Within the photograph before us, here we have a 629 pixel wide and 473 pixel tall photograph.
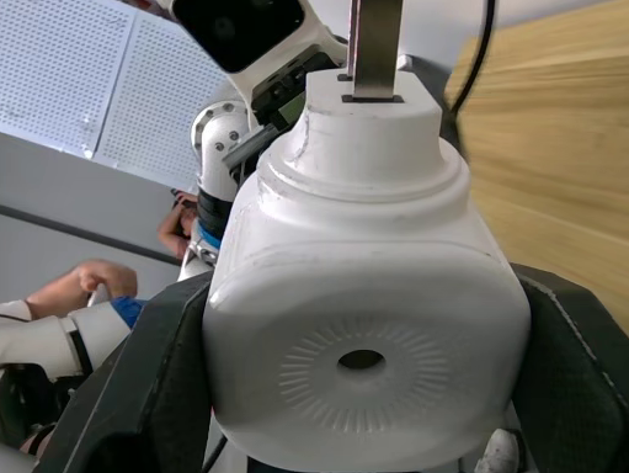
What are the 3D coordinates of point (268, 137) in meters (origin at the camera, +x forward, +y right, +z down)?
(0.187, -0.018, -0.039)

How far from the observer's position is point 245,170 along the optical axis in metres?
0.198

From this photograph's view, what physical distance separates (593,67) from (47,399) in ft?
1.597

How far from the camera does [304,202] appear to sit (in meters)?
0.078

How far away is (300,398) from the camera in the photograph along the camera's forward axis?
8.7 cm

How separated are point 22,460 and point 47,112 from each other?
1.397 m

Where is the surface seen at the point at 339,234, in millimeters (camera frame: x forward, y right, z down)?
(76, 4, 0)

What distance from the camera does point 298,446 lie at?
93 mm

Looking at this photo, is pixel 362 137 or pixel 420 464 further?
pixel 420 464

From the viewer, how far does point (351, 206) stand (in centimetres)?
7.5

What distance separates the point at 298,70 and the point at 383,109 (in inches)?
4.82

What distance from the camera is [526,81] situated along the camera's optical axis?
0.486m

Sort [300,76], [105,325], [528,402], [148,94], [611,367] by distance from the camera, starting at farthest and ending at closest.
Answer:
1. [148,94]
2. [105,325]
3. [300,76]
4. [528,402]
5. [611,367]

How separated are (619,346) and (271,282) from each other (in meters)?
0.050

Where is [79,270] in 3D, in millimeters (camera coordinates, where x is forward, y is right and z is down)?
(772, -379, 55)

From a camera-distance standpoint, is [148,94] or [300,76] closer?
[300,76]

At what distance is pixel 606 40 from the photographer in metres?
0.399

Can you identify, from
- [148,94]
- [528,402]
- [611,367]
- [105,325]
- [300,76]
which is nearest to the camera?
[611,367]

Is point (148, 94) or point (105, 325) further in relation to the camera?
point (148, 94)

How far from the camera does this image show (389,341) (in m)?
0.080

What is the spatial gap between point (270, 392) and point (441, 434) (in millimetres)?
35

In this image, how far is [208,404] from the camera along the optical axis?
86 millimetres

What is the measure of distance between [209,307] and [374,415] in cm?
3.8
